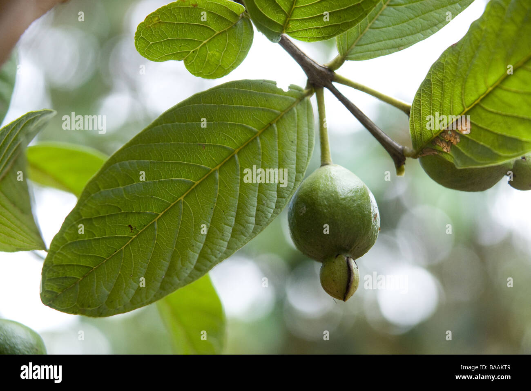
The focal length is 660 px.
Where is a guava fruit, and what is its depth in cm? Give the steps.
Pixel: (334, 225)
Edges: (327, 164), (343, 299)
Size in pixels = √((343 − 327)² + (299 − 164)²) = 136 px
Actual size ≈ 4.1 cm
Distance from the camera = focal length × actual size ÷ size in pixels = 660 × 4.1 ÷ 136 = 19.9 cm
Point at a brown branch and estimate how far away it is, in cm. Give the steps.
Pixel: (325, 82)
Edges: (281, 37), (404, 162)
Size in pixels = √((404 − 281)² + (162 − 37)²) = 175 px
Actual size ≈ 5.4 cm
Distance from the camera = focal length × actual size ÷ size in pixels = 660 × 5.4 ÷ 175 = 20.4 cm
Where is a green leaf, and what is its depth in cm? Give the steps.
Pixel: (179, 197)
Edges: (49, 306), (306, 93)
Size in pixels = √((306 − 49)² + (306 − 93)²) = 334 px
Actual size ≈ 10.1 cm
Distance from the camera = focal length × actual size ÷ size in pixels = 660 × 10.1 ÷ 334 = 20.0 cm
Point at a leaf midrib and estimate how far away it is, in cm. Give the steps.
Pixel: (189, 190)
Edges: (47, 301), (311, 90)
Size in pixels = √((311 − 47)² + (301 − 90)²) = 338 px
Actual size ≈ 10.6 cm
Distance from the camera = focal length × actual size ÷ size in pixels = 660 × 10.6 ÷ 338 = 20.7 cm
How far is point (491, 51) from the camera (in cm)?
18.1
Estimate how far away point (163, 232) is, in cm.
20.1
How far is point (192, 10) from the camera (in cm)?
20.2
